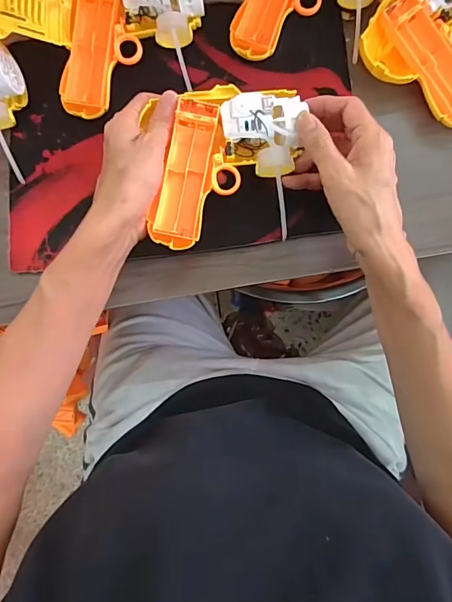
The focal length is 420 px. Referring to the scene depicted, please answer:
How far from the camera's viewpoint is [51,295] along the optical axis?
302mm

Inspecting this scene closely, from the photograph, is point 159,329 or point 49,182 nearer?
point 49,182

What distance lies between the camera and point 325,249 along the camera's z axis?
14.57 inches

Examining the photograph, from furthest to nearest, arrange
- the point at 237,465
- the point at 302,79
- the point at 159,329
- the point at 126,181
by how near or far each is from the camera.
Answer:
the point at 159,329 > the point at 302,79 > the point at 126,181 > the point at 237,465

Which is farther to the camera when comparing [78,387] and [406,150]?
[78,387]

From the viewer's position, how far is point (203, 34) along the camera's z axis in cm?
37.5

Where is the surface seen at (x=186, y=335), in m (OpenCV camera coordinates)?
(-0.048, 0.041, 0.535)

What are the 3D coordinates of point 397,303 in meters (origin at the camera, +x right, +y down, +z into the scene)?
(0.124, 0.001, 0.301)

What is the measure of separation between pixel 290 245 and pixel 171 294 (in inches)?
4.54

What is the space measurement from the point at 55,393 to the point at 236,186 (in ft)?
0.689

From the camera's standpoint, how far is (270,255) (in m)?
0.372

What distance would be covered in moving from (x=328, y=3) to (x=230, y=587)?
0.438m

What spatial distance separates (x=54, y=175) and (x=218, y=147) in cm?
15.8

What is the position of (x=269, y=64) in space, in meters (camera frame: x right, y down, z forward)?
(0.040, -0.216, 0.368)

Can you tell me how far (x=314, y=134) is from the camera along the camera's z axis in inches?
12.05

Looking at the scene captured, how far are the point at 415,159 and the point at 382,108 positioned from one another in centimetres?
5.7

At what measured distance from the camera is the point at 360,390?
1.550ft

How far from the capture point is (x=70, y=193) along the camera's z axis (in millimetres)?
385

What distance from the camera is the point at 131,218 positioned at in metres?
0.311

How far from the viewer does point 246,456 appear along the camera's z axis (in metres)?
0.286

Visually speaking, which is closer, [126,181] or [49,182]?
[126,181]

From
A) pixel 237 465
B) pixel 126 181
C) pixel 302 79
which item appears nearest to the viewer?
pixel 237 465

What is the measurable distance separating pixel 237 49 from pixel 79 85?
5.66 inches
